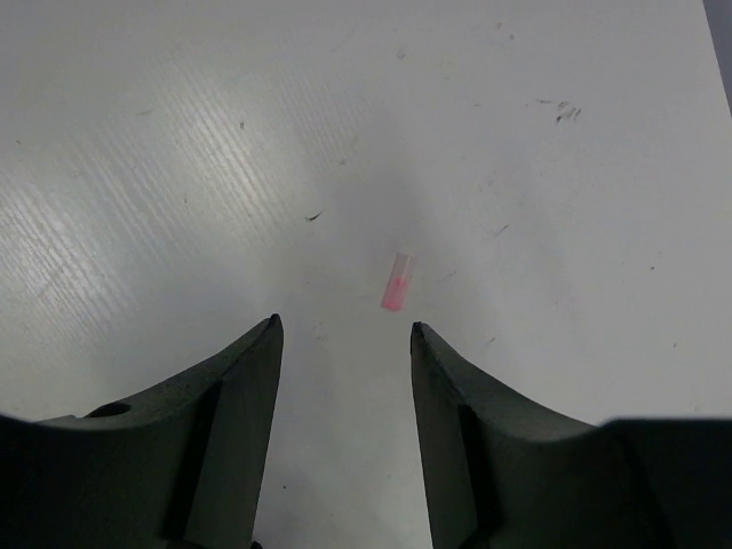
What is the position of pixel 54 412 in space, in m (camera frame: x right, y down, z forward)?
(-0.174, 0.076, 0.249)

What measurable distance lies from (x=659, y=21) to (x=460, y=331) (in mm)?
304

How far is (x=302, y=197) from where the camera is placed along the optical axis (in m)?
0.282

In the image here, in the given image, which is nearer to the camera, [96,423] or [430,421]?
[96,423]

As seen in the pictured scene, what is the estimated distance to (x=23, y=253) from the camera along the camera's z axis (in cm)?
23.6

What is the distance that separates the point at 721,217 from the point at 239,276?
0.439 metres

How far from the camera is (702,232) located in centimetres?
41.0

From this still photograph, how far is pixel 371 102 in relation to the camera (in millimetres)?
289

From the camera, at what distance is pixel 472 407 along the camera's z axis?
80 mm

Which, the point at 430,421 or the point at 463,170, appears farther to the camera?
the point at 463,170

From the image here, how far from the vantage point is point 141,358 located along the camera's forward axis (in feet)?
0.856

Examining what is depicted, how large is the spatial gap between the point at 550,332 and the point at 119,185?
0.324 m

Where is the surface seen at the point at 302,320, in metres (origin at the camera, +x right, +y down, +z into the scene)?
(-0.040, 0.028, 0.291)

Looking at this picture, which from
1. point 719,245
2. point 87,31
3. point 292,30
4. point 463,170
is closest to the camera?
point 87,31

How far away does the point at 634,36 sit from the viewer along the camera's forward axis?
35.6 cm

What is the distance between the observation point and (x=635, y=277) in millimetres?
387

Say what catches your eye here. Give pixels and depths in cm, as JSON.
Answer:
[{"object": "short pink cap", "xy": [396, 283], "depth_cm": 31.0}]

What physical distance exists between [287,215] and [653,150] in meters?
0.318
